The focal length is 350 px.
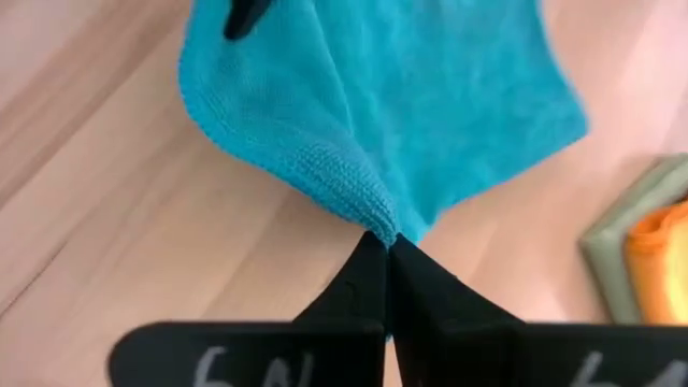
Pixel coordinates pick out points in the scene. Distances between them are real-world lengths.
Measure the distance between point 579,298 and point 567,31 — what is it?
0.227 metres

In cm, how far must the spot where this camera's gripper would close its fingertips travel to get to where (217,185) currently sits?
10.2

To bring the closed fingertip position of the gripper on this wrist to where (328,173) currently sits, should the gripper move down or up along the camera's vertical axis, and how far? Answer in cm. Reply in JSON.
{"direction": "up", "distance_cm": 2.4}

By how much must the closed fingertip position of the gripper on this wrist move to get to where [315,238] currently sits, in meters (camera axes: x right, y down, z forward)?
(-0.027, 0.006, 0.089)

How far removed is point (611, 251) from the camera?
0.289 meters

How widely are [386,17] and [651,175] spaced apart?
312 mm

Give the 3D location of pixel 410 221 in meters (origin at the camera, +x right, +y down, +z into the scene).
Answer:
(0.039, 0.017, 0.210)

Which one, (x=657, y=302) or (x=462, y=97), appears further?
(x=657, y=302)

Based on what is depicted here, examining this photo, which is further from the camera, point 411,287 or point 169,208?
point 169,208

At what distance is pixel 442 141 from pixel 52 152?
8.10 inches

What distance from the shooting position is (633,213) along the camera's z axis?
0.302 meters

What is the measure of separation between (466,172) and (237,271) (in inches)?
6.10

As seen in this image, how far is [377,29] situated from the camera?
8.28 inches

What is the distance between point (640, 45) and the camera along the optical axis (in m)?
0.340

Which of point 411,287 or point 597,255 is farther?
point 597,255

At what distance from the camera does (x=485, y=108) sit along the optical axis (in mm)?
245

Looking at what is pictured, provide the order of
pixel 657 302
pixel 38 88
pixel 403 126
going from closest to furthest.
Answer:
pixel 38 88 < pixel 403 126 < pixel 657 302

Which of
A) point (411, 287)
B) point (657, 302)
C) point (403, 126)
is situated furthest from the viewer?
point (657, 302)

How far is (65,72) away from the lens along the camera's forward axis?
0.490 feet

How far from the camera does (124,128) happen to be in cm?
15.9

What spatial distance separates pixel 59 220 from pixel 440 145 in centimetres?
20.5

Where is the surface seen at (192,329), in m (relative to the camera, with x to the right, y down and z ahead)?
(-0.016, 0.014, 0.036)

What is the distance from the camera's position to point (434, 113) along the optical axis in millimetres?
230

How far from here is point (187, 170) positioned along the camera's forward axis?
170 millimetres

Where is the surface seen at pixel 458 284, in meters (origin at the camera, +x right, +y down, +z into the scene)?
(0.024, 0.019, 0.075)

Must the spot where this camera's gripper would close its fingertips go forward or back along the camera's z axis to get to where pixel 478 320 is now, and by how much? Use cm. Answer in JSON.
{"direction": "back", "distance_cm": 4.9}

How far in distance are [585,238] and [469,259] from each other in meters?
0.129
